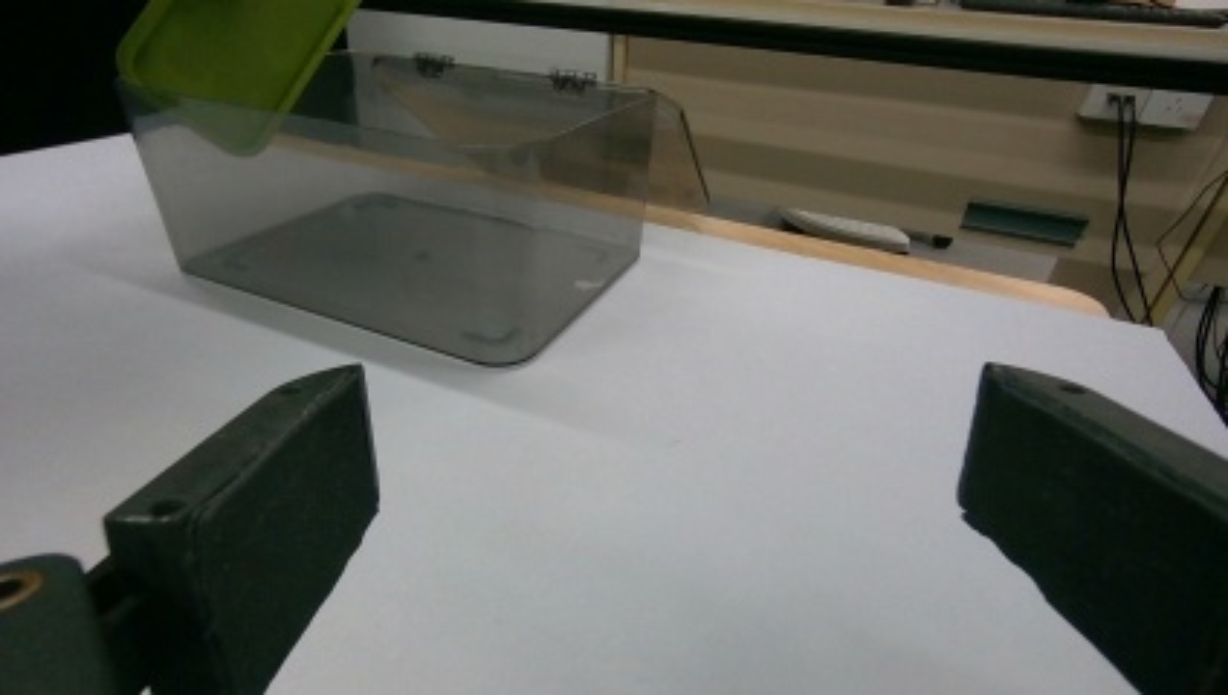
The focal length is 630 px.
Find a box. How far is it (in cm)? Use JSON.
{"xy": [415, 207], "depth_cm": 25.2}
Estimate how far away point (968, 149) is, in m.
1.219
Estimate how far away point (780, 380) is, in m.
0.287
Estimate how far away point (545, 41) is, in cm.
144.5
